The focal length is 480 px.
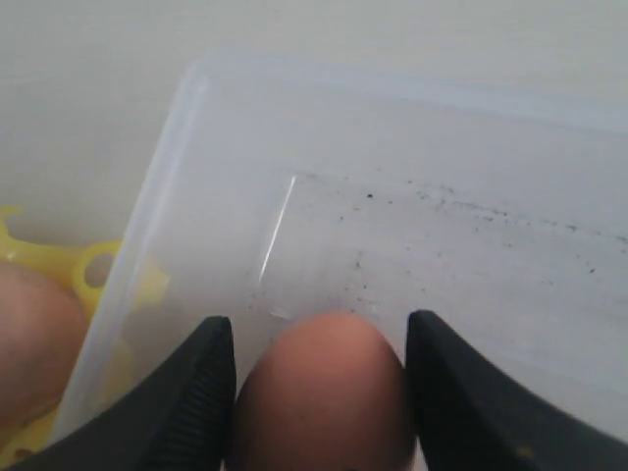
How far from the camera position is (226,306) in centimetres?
15.6

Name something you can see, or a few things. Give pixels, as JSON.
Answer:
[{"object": "clear box", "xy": [393, 226]}]

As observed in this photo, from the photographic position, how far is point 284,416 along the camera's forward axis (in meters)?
0.101

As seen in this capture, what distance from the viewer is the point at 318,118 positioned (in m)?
0.163

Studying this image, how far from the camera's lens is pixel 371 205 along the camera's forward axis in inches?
5.96

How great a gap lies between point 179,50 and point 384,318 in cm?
12.4

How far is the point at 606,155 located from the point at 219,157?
0.393 feet

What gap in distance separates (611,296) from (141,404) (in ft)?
0.387

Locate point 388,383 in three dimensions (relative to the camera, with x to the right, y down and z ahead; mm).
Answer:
(17, 37, 106)

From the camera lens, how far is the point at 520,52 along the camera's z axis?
0.151 meters

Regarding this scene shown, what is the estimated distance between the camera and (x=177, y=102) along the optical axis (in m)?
0.179

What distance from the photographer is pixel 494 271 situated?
138mm

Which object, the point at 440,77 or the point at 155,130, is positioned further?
the point at 155,130

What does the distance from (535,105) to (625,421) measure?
89 mm

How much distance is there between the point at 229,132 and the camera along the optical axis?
170mm

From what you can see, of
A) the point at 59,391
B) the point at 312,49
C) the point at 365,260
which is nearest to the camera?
the point at 59,391

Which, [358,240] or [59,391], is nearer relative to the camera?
[59,391]

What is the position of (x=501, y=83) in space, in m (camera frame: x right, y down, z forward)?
(0.058, -0.041, 0.150)
